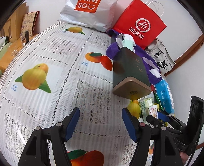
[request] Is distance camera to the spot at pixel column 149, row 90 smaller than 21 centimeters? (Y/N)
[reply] Y.
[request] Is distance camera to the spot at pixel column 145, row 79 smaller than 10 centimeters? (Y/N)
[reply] N.
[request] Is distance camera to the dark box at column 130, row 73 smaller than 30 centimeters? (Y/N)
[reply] Y.
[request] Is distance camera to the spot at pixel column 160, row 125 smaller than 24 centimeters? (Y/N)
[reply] Y.
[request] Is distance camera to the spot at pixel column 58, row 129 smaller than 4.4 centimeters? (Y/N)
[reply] N.
